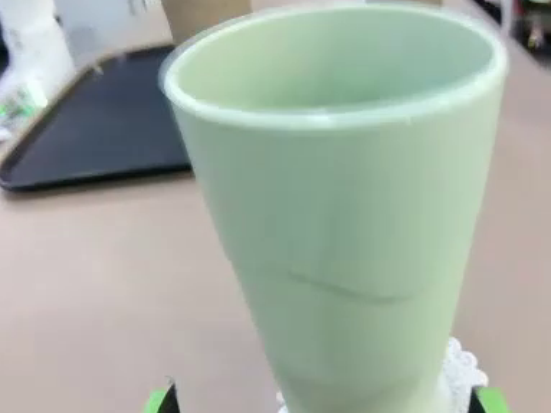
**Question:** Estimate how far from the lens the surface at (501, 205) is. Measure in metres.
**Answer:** 0.320 metres or so.

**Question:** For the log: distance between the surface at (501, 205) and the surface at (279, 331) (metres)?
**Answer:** Roughly 0.225 metres in a straight line.

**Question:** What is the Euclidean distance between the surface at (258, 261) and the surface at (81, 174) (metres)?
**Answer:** It comes to 0.318 metres.

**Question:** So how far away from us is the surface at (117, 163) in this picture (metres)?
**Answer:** Looks like 0.435 metres.

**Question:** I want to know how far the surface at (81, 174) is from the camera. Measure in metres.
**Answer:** Roughly 0.408 metres from the viewpoint.

